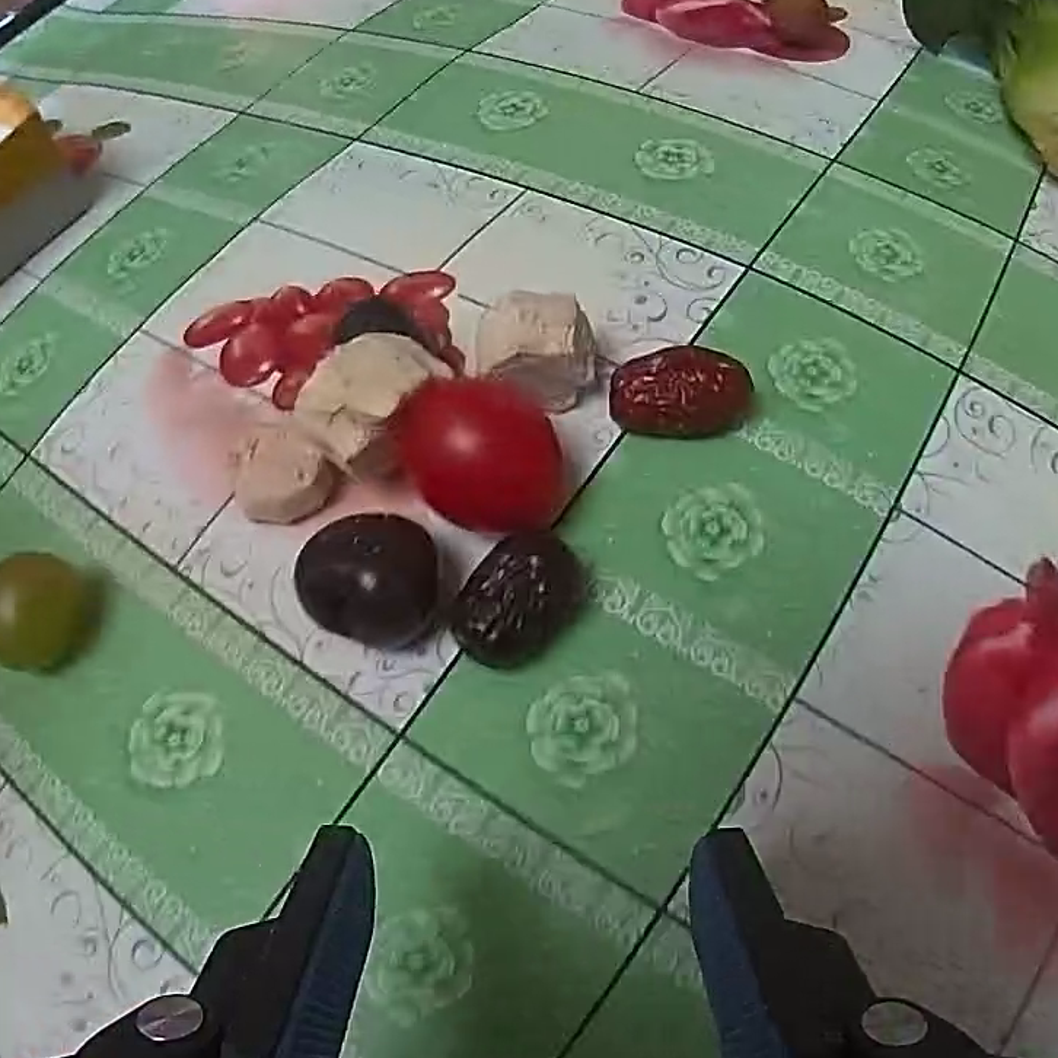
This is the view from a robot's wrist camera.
### If the photo were rotated a quarter turn counterclockwise, would the dark plum end up nearer the bottom or top?
bottom

### Would panning the wrist camera slightly left bring the dark plum nearer the image centre?
yes

### If the dark date @ (519, 595) rolls and bumps the green fruit @ (34, 606), does the green fruit @ (34, 606) get pushed left or right as the camera sees it?
left

### In image pixels, stepping by dx = x of the green fruit @ (34, 606) minus x of the red date @ (676, 394) moves you which way, right or left?
left

### If the red tomato @ (480, 456) were in the middle of the frame, which direction, right or left, would the camera turn to put the red date @ (676, 394) there instead?
right

